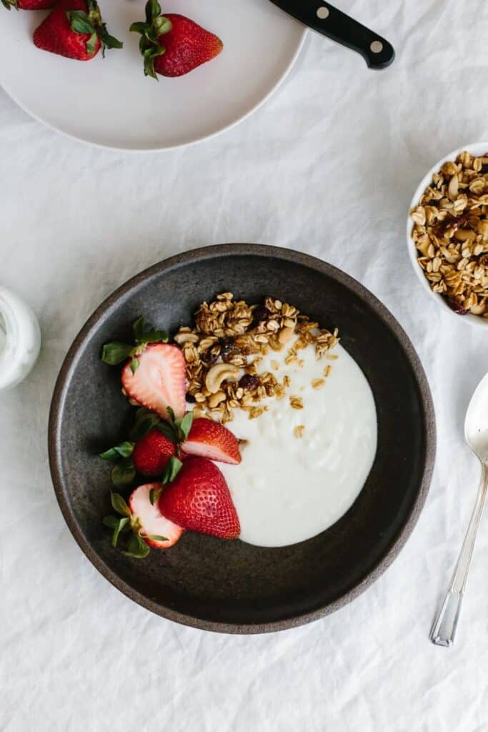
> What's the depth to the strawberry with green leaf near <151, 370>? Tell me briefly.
That's 22 inches.
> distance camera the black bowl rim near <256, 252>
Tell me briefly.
I'd say 22 inches.
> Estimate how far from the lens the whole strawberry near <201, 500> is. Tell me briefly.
Roughly 22 inches.
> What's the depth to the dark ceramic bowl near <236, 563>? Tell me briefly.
About 23 inches.
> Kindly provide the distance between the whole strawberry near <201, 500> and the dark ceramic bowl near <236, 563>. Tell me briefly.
That's roughly 2 inches.
